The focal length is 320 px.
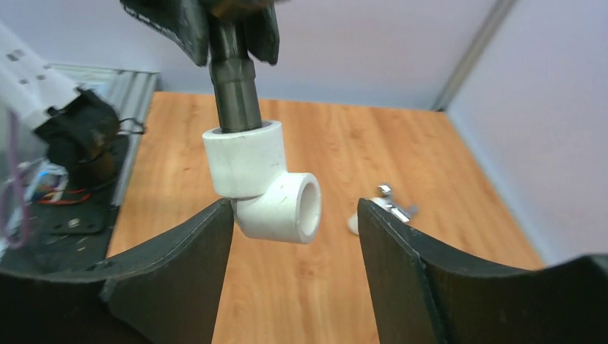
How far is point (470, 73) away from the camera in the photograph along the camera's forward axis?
2.553ft

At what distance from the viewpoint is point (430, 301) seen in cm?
6.9

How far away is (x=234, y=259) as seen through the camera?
452 mm

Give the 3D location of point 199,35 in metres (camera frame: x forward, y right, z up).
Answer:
(0.113, -0.038, 0.050)

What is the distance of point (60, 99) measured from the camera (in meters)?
0.367

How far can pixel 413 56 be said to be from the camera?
750 mm

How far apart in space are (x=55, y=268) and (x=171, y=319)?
428 millimetres

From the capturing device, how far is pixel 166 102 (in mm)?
642

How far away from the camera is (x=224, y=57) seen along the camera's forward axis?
0.131 meters

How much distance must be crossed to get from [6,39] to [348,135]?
552mm

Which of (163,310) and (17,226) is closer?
(163,310)

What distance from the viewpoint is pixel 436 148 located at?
0.717 m

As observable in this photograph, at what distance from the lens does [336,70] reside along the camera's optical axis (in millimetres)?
749

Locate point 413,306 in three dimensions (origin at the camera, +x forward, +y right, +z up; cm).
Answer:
(7.9, 2.7, -3.4)

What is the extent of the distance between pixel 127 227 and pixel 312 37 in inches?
20.37

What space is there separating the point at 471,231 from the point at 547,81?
1.044 feet

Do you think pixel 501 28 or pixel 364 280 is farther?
pixel 501 28

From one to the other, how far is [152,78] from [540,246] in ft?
2.795

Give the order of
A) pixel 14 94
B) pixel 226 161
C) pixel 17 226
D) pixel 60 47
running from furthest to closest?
1. pixel 60 47
2. pixel 17 226
3. pixel 14 94
4. pixel 226 161

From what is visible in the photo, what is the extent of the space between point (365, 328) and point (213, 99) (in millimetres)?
529

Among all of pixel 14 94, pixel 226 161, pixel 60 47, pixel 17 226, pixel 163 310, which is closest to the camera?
pixel 163 310

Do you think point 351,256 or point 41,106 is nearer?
point 41,106

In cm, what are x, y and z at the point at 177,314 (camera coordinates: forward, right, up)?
(8.3, -3.4, -3.8)
